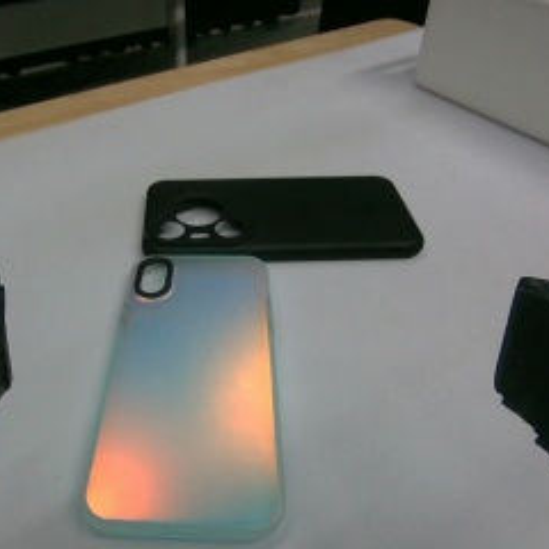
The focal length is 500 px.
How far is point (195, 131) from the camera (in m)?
0.405
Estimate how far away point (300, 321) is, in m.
0.254
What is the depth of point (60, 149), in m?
0.386
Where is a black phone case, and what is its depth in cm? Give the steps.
Location: (305, 218)
Opposite edges: (144, 221), (410, 216)
Apparent span = √((410 − 144)² + (221 − 216)²) = 266 px
Physical span ≈ 16.1 cm
Distance from the camera = focal length × physical span ÷ apparent span = 500 × 16.1 ÷ 266 = 30.3 cm
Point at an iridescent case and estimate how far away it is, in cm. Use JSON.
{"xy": [184, 483], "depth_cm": 18.3}
